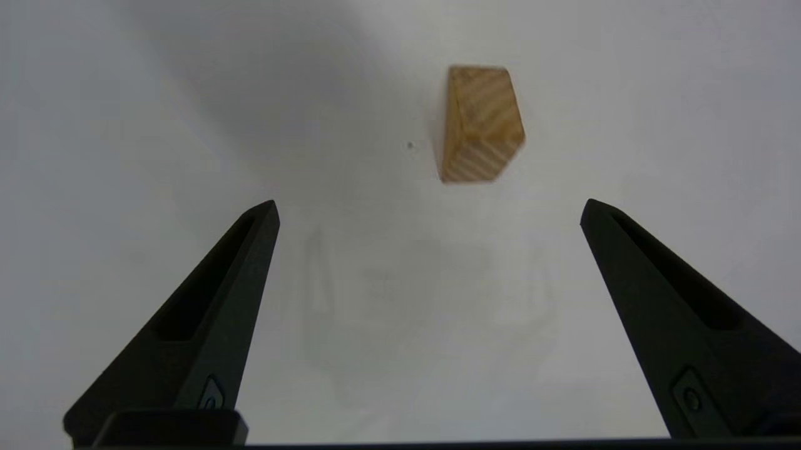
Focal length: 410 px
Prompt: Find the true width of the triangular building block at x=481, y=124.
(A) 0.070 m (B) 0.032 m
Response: (B)

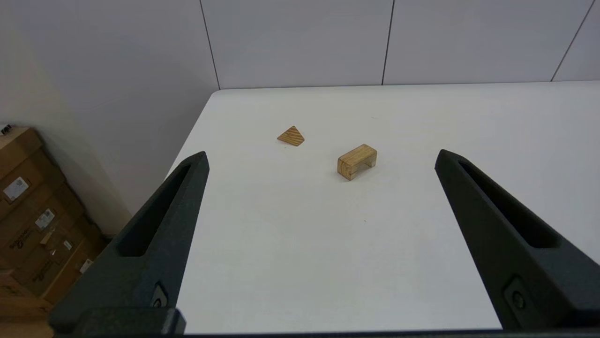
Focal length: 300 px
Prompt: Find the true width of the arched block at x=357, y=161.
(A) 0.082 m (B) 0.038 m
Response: (B)

